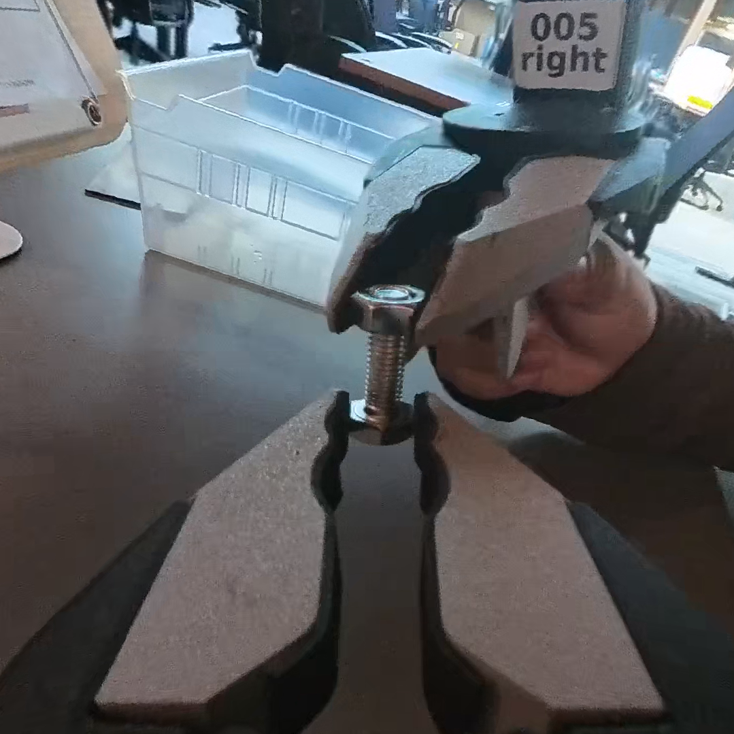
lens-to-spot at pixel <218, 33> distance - 477.9 cm
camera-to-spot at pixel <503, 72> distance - 260.5 cm
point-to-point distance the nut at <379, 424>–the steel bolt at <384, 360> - 1.7 cm
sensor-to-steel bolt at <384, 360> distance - 13.3 cm
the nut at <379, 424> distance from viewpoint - 13.8 cm
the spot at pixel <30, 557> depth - 18.8 cm
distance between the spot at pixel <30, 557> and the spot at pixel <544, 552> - 18.6 cm
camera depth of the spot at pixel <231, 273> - 39.5 cm
